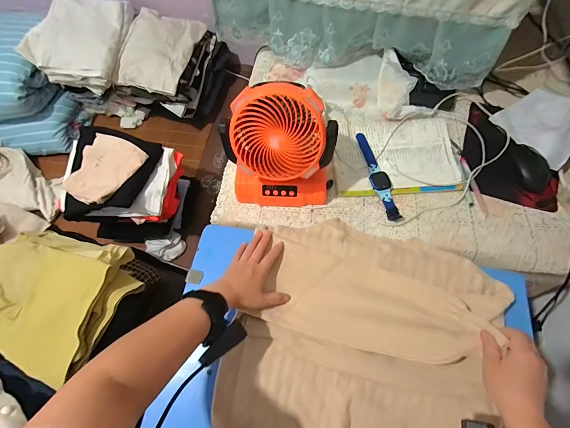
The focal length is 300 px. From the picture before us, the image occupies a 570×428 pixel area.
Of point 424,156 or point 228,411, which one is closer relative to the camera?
point 228,411

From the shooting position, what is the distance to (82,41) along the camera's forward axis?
1.00 metres

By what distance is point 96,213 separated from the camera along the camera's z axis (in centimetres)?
77.5

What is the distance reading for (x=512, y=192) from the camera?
0.62 m

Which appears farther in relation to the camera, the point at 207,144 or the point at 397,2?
the point at 207,144

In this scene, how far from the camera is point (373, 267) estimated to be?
1.793 feet

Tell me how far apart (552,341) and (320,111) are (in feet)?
2.73

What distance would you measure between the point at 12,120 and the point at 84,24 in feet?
1.42

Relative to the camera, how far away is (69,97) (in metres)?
1.11

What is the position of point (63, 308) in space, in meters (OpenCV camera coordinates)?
(-0.375, 0.160, 0.512)

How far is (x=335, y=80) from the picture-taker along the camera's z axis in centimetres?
74.9

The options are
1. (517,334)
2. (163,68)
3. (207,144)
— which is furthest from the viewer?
(207,144)

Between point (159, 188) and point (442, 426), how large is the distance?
0.76m

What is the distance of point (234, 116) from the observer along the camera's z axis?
0.48 m

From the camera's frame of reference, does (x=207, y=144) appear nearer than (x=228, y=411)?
No

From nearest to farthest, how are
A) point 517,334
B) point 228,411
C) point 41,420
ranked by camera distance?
point 41,420, point 517,334, point 228,411

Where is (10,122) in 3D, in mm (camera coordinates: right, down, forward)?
(-979, -325, 1080)

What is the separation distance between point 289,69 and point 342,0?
0.626ft

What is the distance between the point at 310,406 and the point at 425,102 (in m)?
0.69

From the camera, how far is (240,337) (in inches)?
17.37

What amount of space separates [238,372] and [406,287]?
1.025 feet

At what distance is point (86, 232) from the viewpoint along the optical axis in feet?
3.57

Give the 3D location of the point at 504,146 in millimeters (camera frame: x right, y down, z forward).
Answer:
(491, -151, 678)
